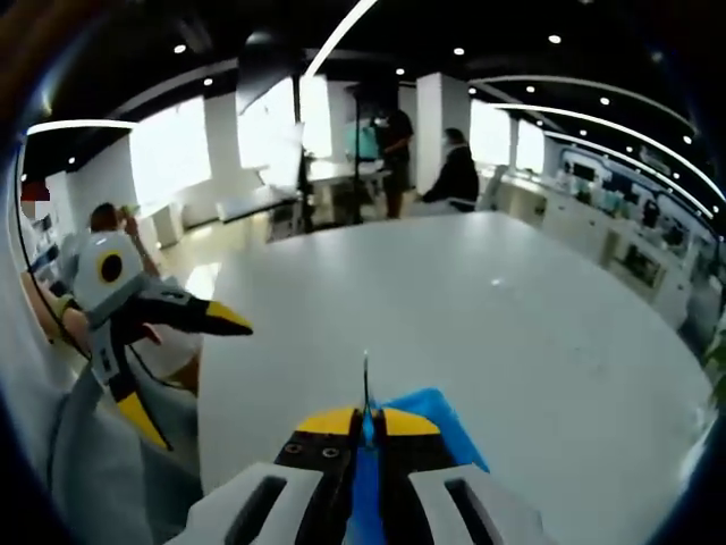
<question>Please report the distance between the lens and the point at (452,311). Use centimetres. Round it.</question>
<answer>41 centimeters.</answer>
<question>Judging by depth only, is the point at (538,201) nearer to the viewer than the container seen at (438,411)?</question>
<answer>No.</answer>
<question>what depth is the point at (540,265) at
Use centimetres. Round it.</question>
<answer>56 centimeters.</answer>
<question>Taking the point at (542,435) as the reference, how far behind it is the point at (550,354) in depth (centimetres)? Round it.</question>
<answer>11 centimeters.</answer>
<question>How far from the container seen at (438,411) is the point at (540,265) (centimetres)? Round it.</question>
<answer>58 centimeters.</answer>
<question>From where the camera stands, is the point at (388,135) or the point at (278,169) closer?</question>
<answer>The point at (278,169).</answer>
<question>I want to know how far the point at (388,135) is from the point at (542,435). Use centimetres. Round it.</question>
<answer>234 centimeters.</answer>
